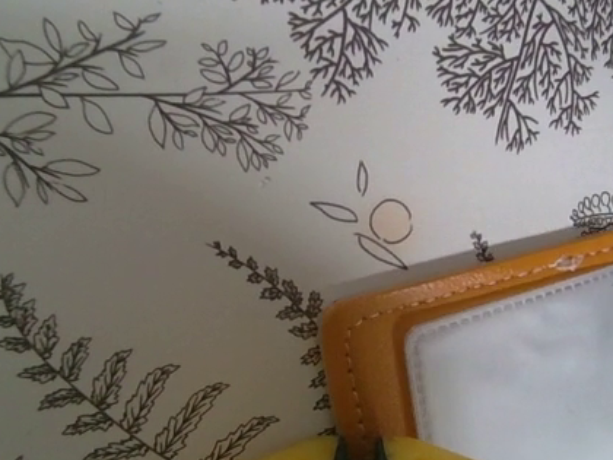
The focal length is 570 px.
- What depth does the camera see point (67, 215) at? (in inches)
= 3.1
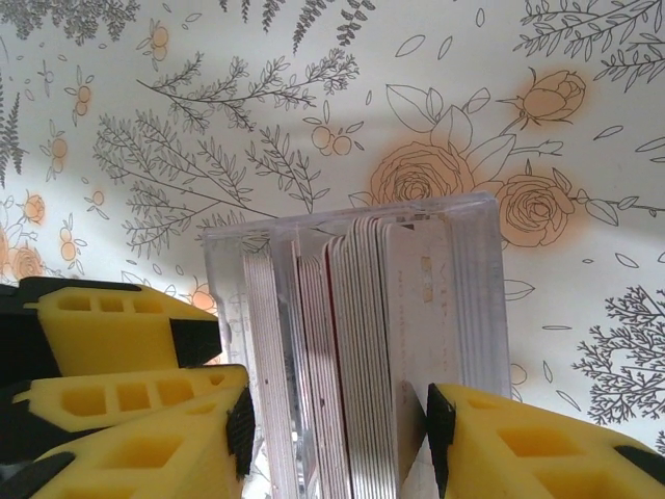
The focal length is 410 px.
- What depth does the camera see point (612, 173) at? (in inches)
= 5.3
